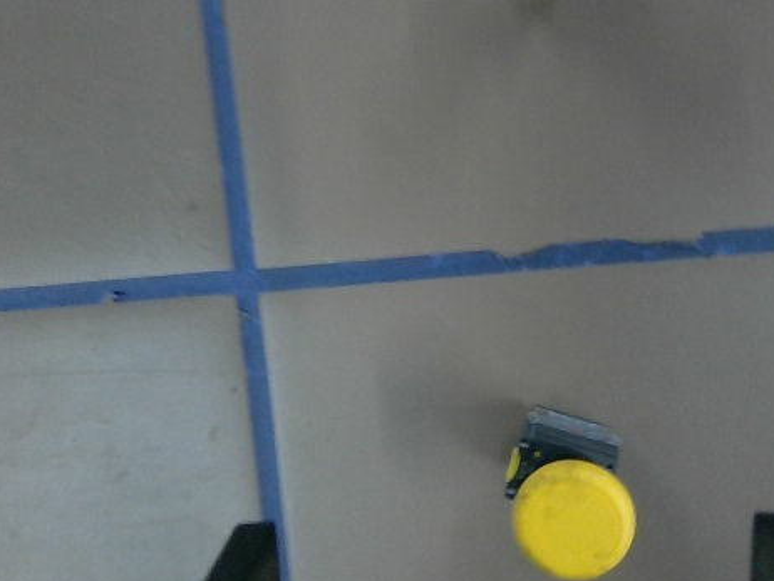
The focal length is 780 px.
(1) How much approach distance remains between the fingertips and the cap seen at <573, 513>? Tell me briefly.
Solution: I'd say 8.5 centimeters.
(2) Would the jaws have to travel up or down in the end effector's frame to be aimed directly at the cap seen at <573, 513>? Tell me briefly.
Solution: Go down.
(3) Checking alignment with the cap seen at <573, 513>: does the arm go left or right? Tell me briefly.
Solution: Right for the cap seen at <573, 513>.
